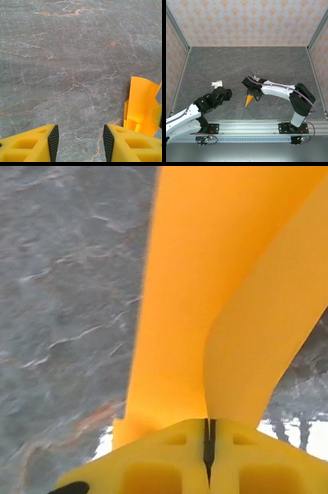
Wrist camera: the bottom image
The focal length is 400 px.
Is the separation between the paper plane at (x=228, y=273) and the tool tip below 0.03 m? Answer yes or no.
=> No.
